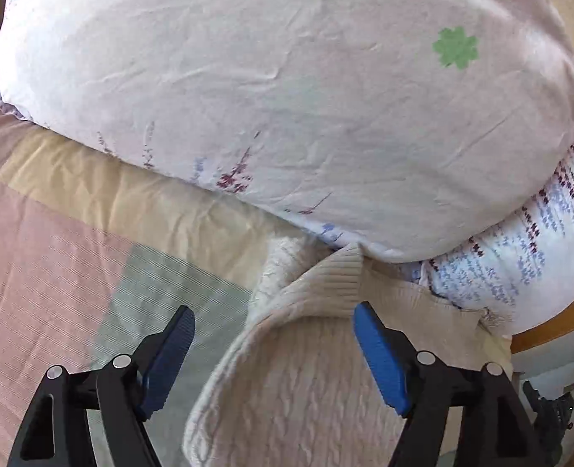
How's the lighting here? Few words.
Fairly bright and even
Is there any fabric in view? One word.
Yes
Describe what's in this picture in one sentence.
Two dark gripper fingers are over a crumpled beige cloth on a pastel patterned sheet, next to a large white fabric item with small printed patterns.
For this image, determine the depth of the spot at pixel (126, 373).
0.067 m.
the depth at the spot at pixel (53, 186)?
0.208 m.
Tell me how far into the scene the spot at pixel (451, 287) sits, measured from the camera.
0.370 m.
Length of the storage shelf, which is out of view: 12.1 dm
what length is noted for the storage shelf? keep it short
12.1 dm
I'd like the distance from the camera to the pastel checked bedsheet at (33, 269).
0.171 m.
